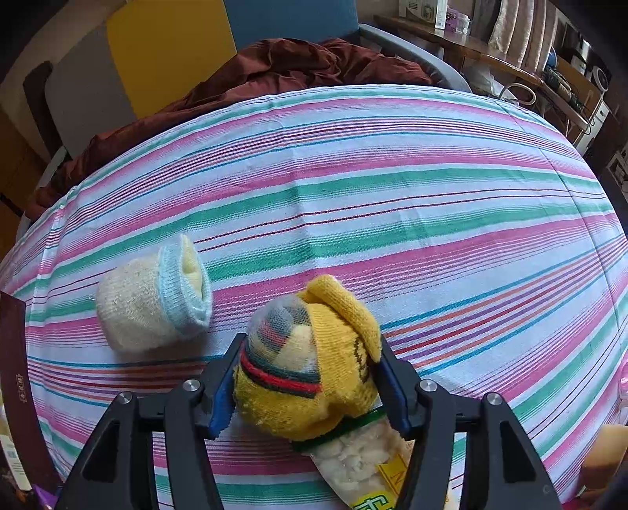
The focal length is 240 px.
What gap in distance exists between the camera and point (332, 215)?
5.89 inches

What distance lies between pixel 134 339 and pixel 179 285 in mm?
43

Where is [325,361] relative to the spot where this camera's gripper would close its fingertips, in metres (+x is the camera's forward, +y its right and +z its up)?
(-0.049, 0.005, 0.006)

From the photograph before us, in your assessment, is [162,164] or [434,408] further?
[162,164]

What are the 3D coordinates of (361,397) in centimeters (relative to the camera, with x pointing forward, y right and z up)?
(8.4, 2.1, -4.9)

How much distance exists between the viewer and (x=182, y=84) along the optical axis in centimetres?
48.3

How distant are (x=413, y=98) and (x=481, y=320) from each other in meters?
0.245

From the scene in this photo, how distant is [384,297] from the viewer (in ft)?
0.417

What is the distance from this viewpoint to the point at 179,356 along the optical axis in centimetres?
12.2

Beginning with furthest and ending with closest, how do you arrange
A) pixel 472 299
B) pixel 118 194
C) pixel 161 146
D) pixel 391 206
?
pixel 161 146 → pixel 118 194 → pixel 391 206 → pixel 472 299

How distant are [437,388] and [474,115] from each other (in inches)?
11.90

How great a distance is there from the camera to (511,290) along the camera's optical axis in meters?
0.119

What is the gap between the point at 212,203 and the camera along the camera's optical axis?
162 millimetres

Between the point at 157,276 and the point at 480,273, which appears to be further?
the point at 480,273

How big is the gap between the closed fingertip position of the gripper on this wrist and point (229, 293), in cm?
5.4

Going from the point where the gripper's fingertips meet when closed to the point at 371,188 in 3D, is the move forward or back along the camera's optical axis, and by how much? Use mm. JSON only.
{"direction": "forward", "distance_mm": 26}

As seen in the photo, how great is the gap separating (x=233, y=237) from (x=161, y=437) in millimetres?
140

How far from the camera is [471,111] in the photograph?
195 millimetres

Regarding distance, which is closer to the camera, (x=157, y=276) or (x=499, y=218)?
(x=157, y=276)

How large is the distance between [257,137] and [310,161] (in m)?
0.063

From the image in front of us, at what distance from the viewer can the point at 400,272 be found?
0.132m

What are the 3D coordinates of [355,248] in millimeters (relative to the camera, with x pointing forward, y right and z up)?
(140, 27, 15)

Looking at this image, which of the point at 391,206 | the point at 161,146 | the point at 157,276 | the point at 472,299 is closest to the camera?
the point at 157,276

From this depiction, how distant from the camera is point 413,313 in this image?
0.122 metres

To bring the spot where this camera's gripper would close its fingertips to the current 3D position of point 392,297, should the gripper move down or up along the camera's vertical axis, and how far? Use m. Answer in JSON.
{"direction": "up", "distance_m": 0.023}

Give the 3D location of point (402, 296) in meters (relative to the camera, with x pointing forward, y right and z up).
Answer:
(0.127, 0.052, -0.013)

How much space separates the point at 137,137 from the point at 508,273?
419 mm
